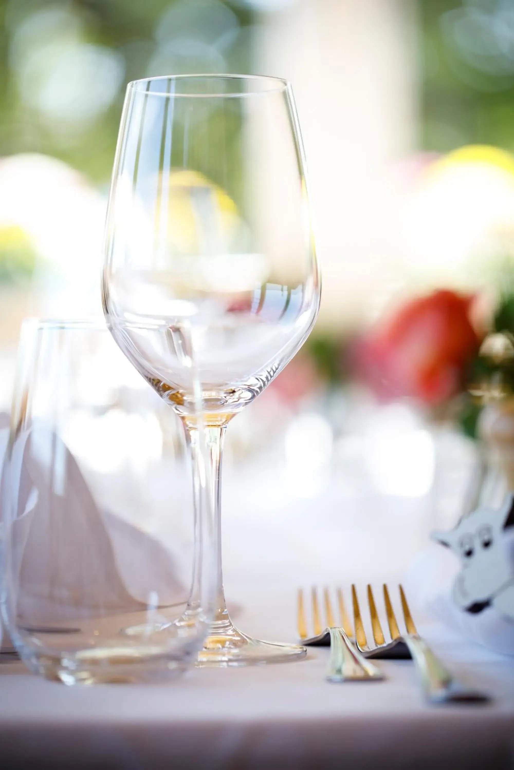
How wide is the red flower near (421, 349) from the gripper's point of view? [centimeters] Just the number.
7.9
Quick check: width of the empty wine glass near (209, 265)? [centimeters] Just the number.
7.9
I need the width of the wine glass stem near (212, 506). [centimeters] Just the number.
0.9
